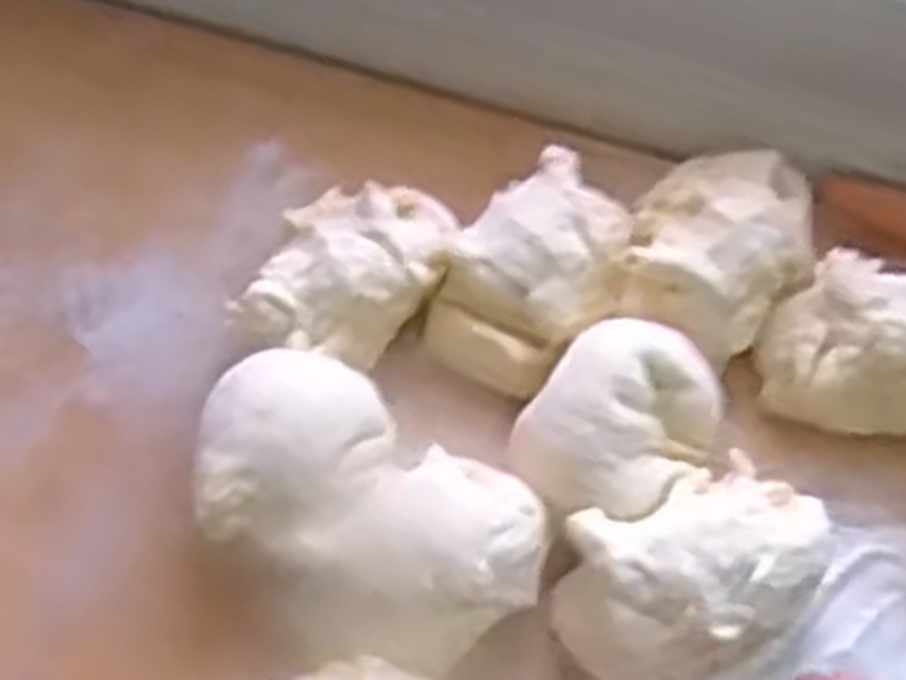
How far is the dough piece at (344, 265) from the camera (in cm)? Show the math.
Endpoints: (403, 185), (300, 349)
Physical size ~ 6.8 cm
Size in pixels = sqrt((403 - 300)**2 + (349 - 185)**2) = 194 px
Focal length ~ 1390 px
Distance from the camera = focal length * physical size / size in pixels = 1390 * 6.8 / 194 = 48.7 cm
